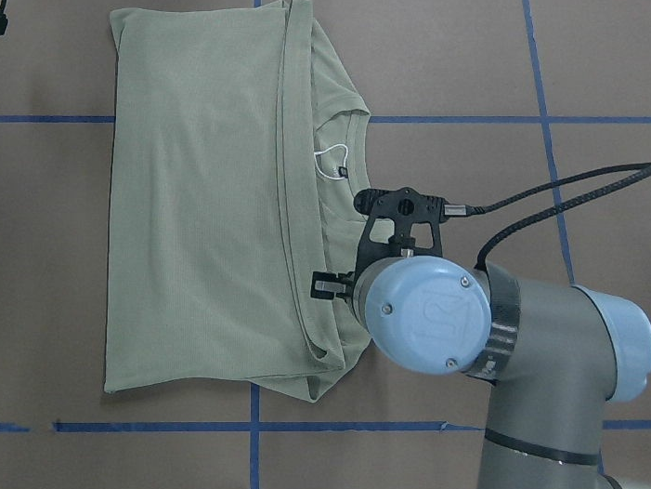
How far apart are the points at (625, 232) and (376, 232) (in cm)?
33.0
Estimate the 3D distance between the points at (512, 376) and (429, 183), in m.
0.44
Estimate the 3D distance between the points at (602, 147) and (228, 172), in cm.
51.3
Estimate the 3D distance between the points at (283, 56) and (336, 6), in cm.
12.3
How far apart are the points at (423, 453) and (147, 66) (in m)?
0.61
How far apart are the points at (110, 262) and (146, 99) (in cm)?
23.2
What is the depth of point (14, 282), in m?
0.82
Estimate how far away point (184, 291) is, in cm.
78.6
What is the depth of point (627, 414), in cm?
76.6
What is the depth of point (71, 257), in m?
0.83
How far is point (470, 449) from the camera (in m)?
0.75
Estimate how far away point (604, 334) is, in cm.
43.6
